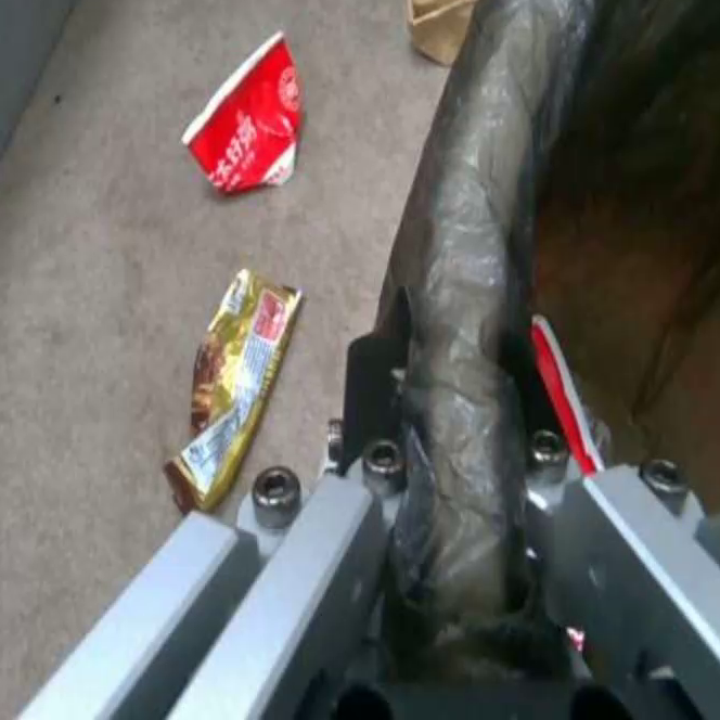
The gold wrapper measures 64 mm across.
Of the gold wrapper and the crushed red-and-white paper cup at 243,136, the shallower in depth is the gold wrapper.
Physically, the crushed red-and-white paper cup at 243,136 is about 145 mm in length.
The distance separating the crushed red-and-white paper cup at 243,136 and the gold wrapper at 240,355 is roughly 219 mm.
